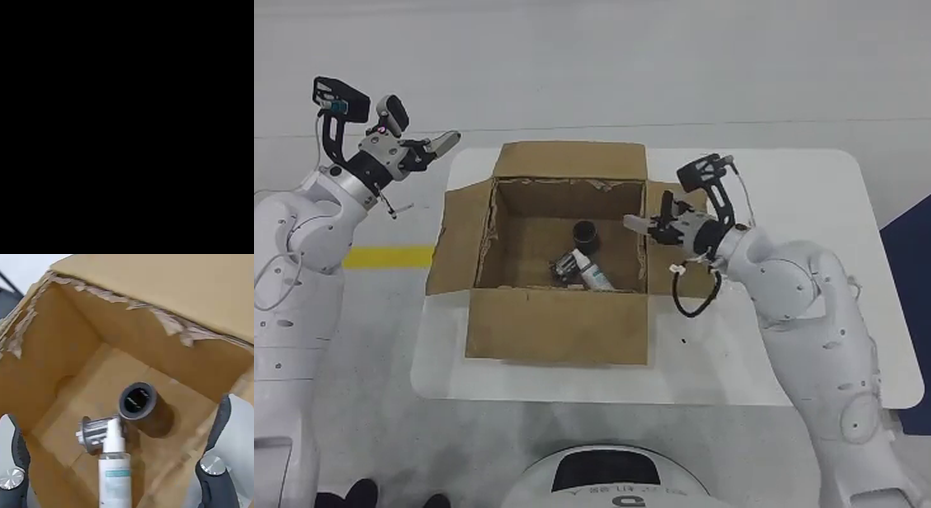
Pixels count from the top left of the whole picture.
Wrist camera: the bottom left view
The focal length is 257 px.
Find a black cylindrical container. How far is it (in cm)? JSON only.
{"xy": [147, 409], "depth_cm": 29.4}
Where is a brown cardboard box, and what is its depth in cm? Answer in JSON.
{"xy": [147, 341], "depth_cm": 31.1}
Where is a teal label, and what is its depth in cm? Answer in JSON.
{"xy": [113, 488], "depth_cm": 30.3}
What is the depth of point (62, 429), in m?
0.427
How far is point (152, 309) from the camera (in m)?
0.234
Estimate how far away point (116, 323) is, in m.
0.325
